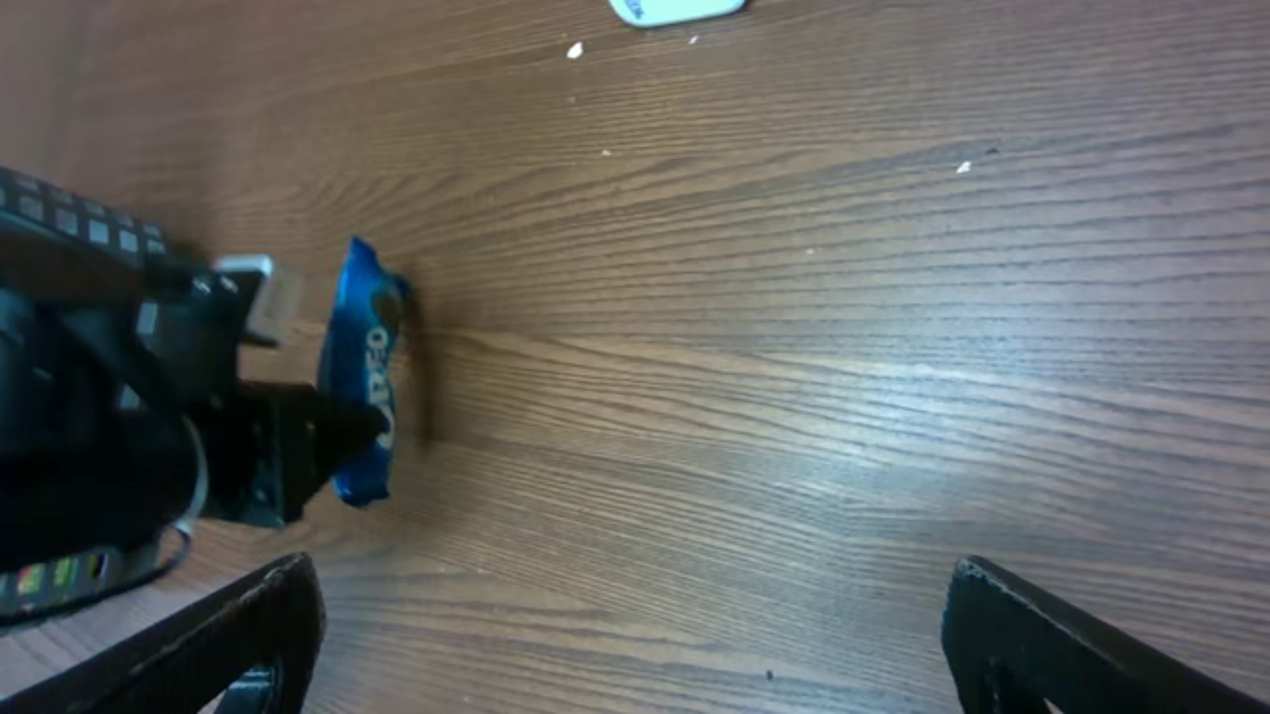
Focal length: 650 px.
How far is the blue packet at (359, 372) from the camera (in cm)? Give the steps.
Actual span ≈ 4.1 cm
Endpoints: (321, 368), (388, 375)
Apparent span = √((388 − 321)² + (375 − 368)²) = 67 px
Distance = focal length × actual span / apparent span = 650 × 4.1 / 67 = 39.8 cm
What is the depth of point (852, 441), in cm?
33.8
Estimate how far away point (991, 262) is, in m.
0.320
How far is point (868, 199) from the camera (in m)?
0.351
